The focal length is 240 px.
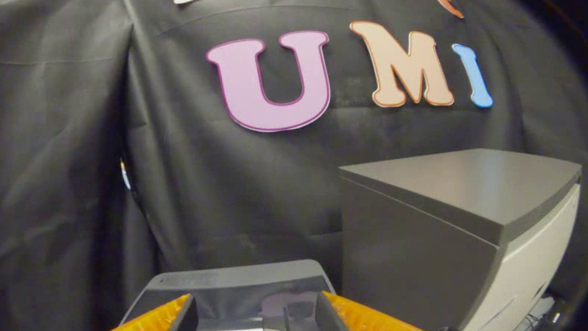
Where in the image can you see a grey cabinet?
(448,219)

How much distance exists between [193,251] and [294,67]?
1.972 feet

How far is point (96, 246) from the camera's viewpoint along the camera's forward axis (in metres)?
0.350

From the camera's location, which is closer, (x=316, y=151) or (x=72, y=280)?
(x=72, y=280)

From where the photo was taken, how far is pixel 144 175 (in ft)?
1.683

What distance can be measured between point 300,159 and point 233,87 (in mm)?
260

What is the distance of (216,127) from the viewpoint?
56.6 cm

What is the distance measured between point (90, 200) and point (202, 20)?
58.9 centimetres

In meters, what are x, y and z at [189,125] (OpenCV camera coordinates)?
(-0.252, -0.122, 0.554)

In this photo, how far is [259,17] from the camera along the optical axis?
52.5 cm

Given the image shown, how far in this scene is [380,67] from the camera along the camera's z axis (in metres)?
0.557

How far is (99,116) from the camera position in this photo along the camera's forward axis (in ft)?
1.275

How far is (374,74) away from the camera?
568mm

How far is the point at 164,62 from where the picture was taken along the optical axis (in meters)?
0.528

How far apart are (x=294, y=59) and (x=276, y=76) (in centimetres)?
7.1

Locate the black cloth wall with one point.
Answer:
(37, 167)

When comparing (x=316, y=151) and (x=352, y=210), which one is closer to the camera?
(x=352, y=210)

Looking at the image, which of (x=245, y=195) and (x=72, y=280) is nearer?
(x=72, y=280)

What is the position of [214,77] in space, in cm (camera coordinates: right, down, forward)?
(-18.8, -26.0, 55.4)
